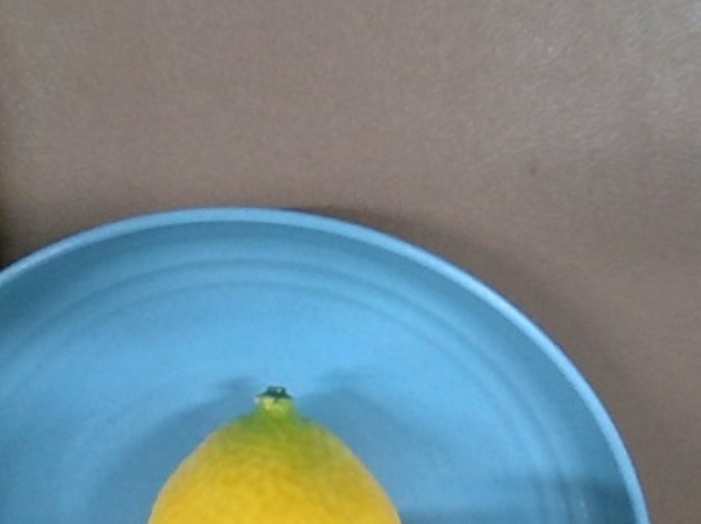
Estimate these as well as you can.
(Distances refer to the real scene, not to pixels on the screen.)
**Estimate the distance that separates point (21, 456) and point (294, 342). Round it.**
approx. 7 centimeters

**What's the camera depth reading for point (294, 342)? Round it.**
approx. 19 centimeters

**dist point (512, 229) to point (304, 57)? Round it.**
approx. 6 centimeters

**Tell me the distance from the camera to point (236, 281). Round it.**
approx. 19 centimeters

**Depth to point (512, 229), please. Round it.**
approx. 20 centimeters

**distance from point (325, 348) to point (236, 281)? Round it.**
approx. 3 centimeters

